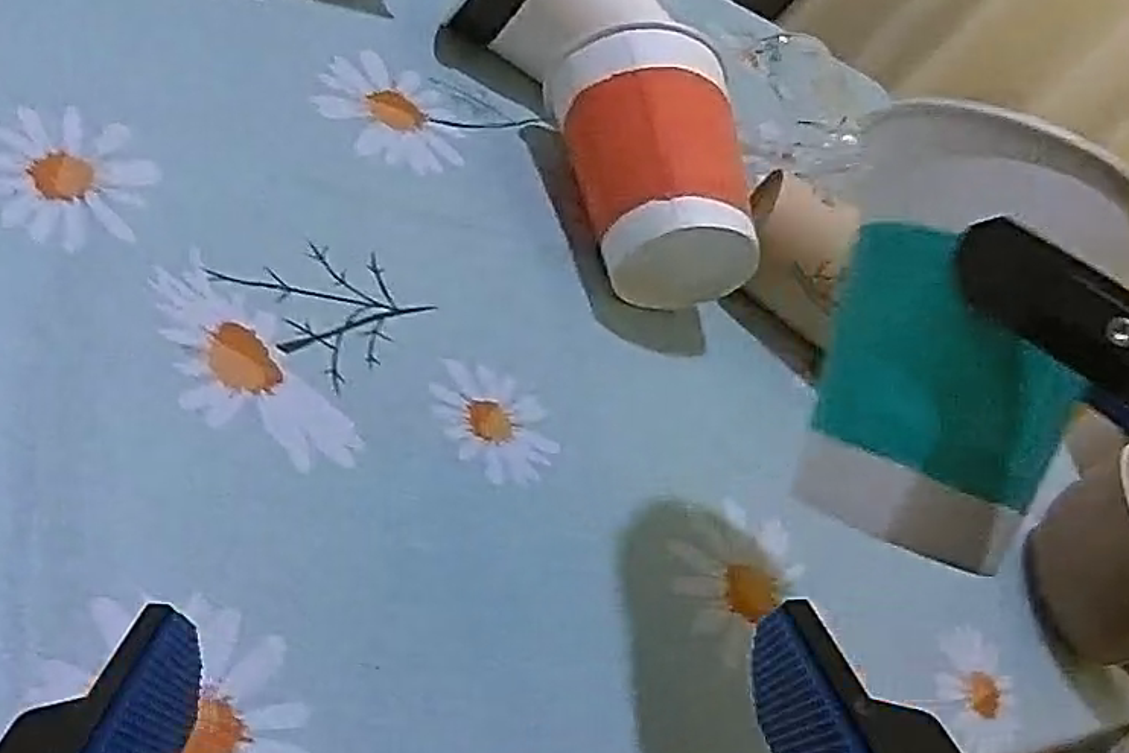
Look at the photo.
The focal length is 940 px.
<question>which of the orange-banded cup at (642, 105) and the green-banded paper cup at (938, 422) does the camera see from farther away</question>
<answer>orange-banded cup</answer>
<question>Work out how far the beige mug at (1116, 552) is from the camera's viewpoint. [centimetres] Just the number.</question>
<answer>34.6</answer>
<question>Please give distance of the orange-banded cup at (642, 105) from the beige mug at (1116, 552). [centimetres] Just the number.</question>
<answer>28.6</answer>
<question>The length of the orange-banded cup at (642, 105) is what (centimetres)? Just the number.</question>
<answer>10.6</answer>
